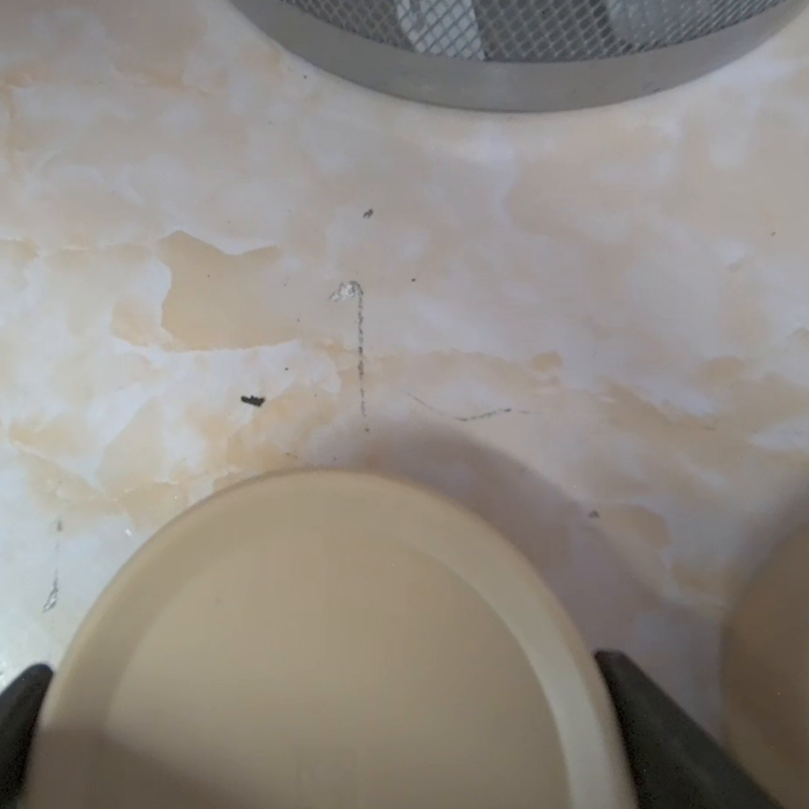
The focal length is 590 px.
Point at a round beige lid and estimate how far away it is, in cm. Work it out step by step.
Location: (330, 721)
Endpoints: (50, 689), (604, 689)
Size in the image = 604 - 50 = 554 px
Physical size ≈ 7.1 cm
Depth = focal length · physical size / size in the image = 590 · 7.1 / 554 = 7.6 cm
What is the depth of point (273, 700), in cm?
7.6
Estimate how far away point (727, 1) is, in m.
0.142
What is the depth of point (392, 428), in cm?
13.7
